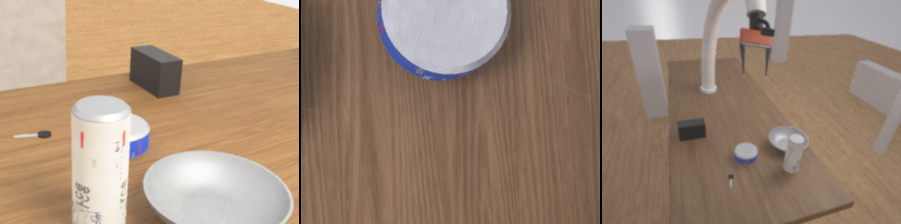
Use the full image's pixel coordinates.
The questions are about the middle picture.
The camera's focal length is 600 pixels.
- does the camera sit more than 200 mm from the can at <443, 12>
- Yes
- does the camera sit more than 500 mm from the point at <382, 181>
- No
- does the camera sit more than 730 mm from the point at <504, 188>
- No
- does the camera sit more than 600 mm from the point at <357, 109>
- No
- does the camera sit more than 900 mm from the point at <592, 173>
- No
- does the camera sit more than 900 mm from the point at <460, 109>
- No
